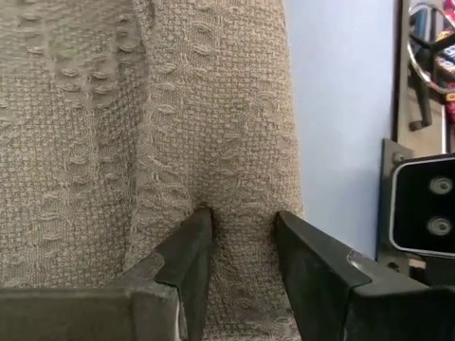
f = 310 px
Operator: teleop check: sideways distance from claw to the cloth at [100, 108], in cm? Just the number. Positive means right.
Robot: -5.6
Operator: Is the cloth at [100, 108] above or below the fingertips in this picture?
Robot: above
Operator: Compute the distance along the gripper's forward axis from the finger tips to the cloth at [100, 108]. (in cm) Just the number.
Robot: 2.8
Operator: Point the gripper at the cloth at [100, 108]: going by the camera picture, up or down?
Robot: up
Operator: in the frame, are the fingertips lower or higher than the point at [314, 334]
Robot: higher
